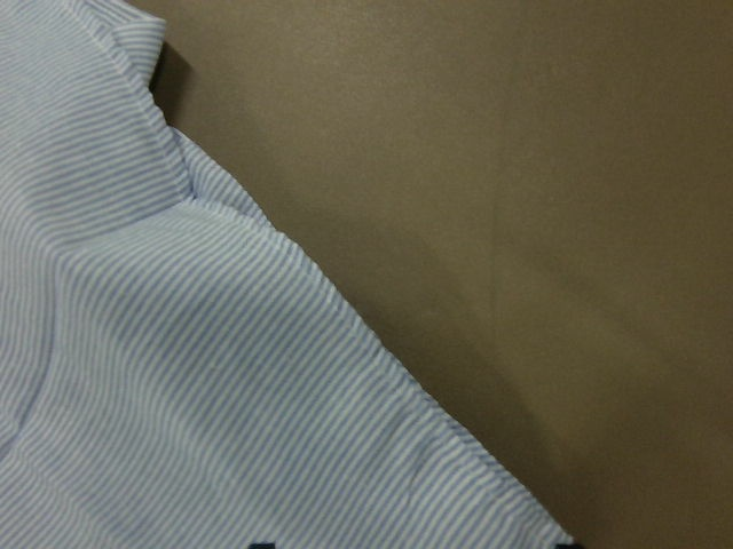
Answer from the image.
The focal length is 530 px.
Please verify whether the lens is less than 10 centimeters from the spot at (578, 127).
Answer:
nope
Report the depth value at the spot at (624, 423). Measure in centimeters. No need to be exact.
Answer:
Roughly 15 centimeters from the viewpoint.
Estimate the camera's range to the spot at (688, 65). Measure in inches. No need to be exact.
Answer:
Close to 6 inches.
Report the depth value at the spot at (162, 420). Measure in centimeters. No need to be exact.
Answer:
About 15 centimeters from the camera.
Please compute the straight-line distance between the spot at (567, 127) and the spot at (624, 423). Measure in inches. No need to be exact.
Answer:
About 4 inches apart.
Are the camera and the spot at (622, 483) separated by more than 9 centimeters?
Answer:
yep
